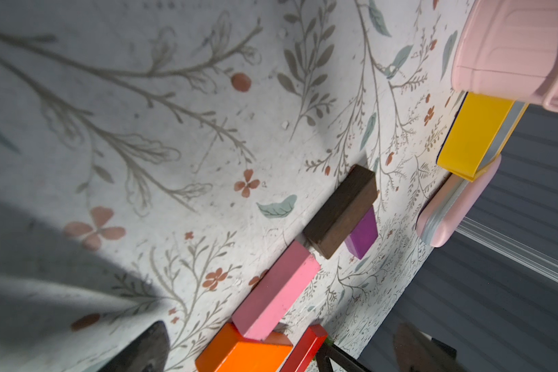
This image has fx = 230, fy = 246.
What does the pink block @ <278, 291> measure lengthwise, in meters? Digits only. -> 0.059
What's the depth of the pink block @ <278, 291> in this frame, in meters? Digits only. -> 0.138
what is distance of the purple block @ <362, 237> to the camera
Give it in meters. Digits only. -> 0.191
